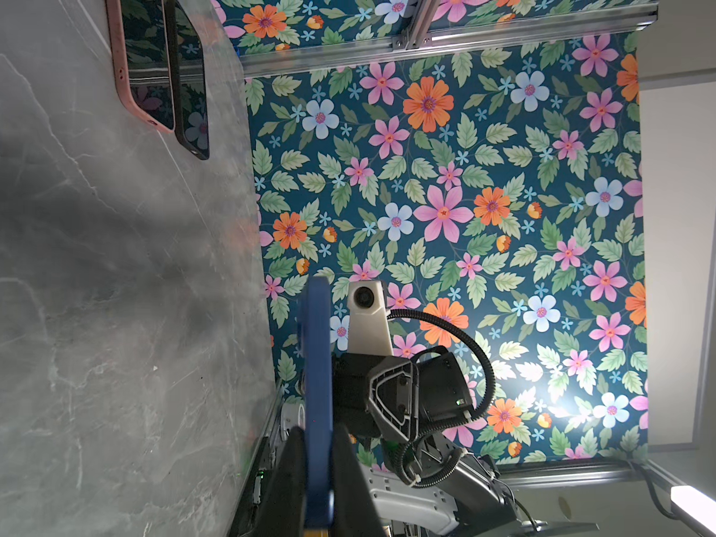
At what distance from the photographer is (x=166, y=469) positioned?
0.797 feet

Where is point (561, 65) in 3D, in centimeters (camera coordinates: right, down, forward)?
(46.6, -44.1, 76.9)

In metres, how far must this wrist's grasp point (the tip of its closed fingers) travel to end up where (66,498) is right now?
0.176

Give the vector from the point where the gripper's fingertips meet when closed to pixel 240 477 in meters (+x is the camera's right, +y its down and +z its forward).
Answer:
(-0.163, 0.239, 0.332)

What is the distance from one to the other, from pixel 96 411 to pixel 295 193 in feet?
2.020

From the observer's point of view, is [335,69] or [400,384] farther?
[335,69]

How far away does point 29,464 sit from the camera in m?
0.130

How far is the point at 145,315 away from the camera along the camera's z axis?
0.765ft

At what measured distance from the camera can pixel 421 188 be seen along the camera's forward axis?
75.7cm

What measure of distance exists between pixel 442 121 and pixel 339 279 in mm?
432

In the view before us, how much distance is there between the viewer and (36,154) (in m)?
0.148

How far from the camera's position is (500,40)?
73.5 centimetres

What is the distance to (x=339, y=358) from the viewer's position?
0.285 meters

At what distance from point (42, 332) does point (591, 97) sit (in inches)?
40.92

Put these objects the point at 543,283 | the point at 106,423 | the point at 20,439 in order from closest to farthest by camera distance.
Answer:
the point at 20,439
the point at 106,423
the point at 543,283

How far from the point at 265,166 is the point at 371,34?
1.180 ft

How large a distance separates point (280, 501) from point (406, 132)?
0.776 metres

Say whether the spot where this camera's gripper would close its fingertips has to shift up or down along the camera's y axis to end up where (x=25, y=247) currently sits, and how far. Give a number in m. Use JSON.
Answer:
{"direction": "up", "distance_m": 0.063}

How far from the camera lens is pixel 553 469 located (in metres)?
0.846

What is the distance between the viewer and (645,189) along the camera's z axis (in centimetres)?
88.7

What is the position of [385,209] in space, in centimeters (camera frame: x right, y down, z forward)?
(6.2, -13.6, 75.4)

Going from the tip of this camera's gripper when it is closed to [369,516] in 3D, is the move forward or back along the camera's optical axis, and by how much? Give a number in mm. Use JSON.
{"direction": "back", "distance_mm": 32}

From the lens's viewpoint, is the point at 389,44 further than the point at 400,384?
Yes

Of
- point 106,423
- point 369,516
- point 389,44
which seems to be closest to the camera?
point 369,516

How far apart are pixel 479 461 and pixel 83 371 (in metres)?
0.483

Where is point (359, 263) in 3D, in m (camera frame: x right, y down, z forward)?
(-0.003, -0.011, 0.764)

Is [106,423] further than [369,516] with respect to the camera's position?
Yes
